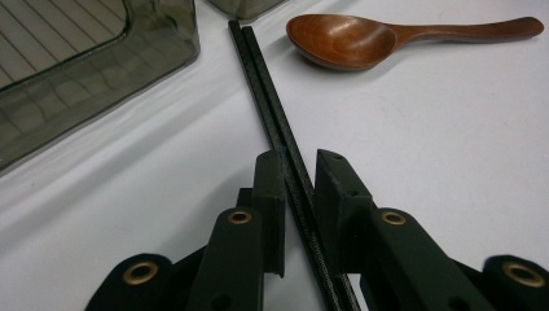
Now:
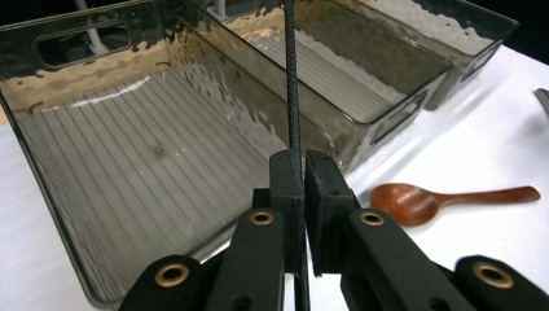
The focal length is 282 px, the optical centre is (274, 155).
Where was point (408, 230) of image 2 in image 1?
[351, 80]
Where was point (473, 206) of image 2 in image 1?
[448, 48]
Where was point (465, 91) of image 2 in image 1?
out of view
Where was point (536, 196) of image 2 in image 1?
[538, 29]
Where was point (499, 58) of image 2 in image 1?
out of view
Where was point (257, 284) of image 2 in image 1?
on the gripper
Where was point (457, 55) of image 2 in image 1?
out of view
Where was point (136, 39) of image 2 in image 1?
out of view
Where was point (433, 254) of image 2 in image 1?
[386, 109]
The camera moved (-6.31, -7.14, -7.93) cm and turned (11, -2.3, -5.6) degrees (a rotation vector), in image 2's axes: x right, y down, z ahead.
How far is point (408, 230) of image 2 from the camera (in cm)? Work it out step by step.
Same point in image 1: (351, 80)
Lens distortion: small
Corrected for the turn = (351, 80) rotated by (-11, 2.3, 5.6) degrees = (365, 143)
Shift in y = 143 - 230 = -87 px
Pixels from centre = 143 - 155 = -12 px
Depth = (focal length × move down - pixels from centre × move ahead) / shift = (282 × (-7.14) - (-12) × (-7.93)) / (-87) = (-2013.48 - 95.16) / (-87) = -2108.64 / (-87) = 24.2 cm
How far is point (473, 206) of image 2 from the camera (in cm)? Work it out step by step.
Same point in image 1: (448, 48)
Lens distortion: small
Corrected for the turn = (448, 48) rotated by (-11, 2.3, 5.6) degrees = (462, 122)
Shift in y = 122 - 206 = -84 px
Pixels from centre = 122 - 155 = -33 px
Depth = (focal length × move down - pixels from centre × move ahead) / shift = (282 × (-7.14) - (-33) × (-7.93)) / (-84) = (-2013.48 - 261.69) / (-84) = -2275.17 / (-84) = 27.1 cm
